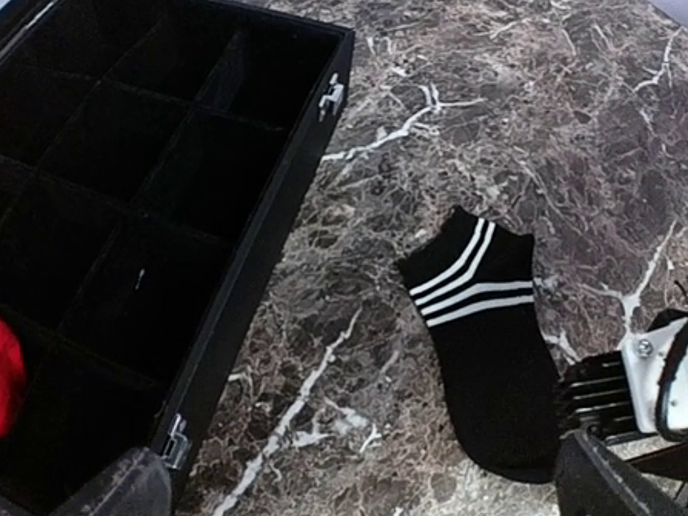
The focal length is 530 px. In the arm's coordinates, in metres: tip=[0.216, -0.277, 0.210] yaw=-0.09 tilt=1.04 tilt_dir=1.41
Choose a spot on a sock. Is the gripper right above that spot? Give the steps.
Sock: pixel (468, 279)
Spot straight below the gripper: (319, 506)
Error right in the image ≈ 0.096 m
Error up in the image ≈ 0.142 m
Image right, in the arm's axes = (cos(yaw), sin(yaw)) = (cos(-0.09), sin(-0.09)) = (0.996, -0.090)
Image up, in the arm's axes = (-sin(yaw), cos(yaw)) = (0.090, 0.996)
Move = error right · image right + error up · image up = 0.096 · (0.996, -0.090) + 0.142 · (0.090, 0.996) = (0.108, 0.133) m
New position = tip + move = (0.216, -0.277) + (0.108, 0.133) = (0.324, -0.144) m
Length of the move = √(0.108² + 0.133²) = 0.171 m
Lined up (within 0.02 m)? 0.171 ≥ 0.02, so no
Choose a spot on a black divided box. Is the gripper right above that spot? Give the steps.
Black divided box: pixel (154, 105)
Spot straight below the gripper: (319, 506)
Error right in the image ≈ -0.120 m
Error up in the image ≈ 0.235 m
Image right, in the arm's axes = (cos(yaw), sin(yaw)) = (cos(-0.09), sin(-0.09)) = (0.996, -0.090)
Image up, in the arm's axes = (-sin(yaw), cos(yaw)) = (0.090, 0.996)
Move = error right · image right + error up · image up = -0.120 · (0.996, -0.090) + 0.235 · (0.090, 0.996) = (-0.098, 0.245) m
New position = tip + move = (0.216, -0.277) + (-0.098, 0.245) = (0.118, -0.032) m
Length of the move = √((-0.098)² + 0.245²) = 0.264 m
Lined up (within 0.02 m)? 0.264 ≥ 0.02, so no
